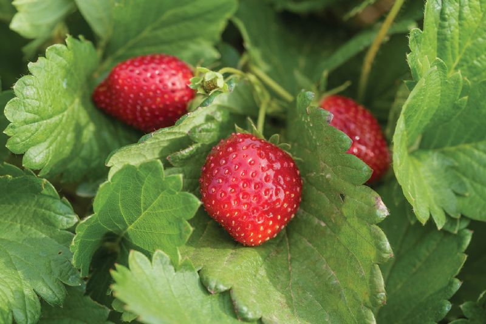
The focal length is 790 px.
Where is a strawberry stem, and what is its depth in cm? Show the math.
Location: (271, 84)
Endpoints: (249, 65), (293, 101)
Span in the image = sqrt((293 - 249)^2 + (101 - 65)^2) = 57 px
Actual span: about 1.7 cm
Distance from the camera = focal length * actual span / span in the image = 790 * 1.7 / 57 = 23.6 cm
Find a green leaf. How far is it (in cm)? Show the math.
Location: (190, 135)
Endpoints: (111, 172), (253, 100)
Span in the image = sqrt((253 - 111)^2 + (172 - 100)^2) = 159 px
Actual span: about 4.1 cm
Distance from the camera = focal length * actual span / span in the image = 790 * 4.1 / 159 = 20.4 cm
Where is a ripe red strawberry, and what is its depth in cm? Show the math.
Location: (250, 187)
Endpoints: (228, 138), (271, 237)
Span in the image = sqrt((271 - 228)^2 + (237 - 138)^2) = 108 px
Actual span: about 2.6 cm
Distance from the camera = focal length * actual span / span in the image = 790 * 2.6 / 108 = 19.0 cm
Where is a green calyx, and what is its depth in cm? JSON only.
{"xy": [208, 82], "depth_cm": 19.4}
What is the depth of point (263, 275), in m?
0.192
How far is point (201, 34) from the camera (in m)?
0.238
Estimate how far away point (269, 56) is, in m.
0.268
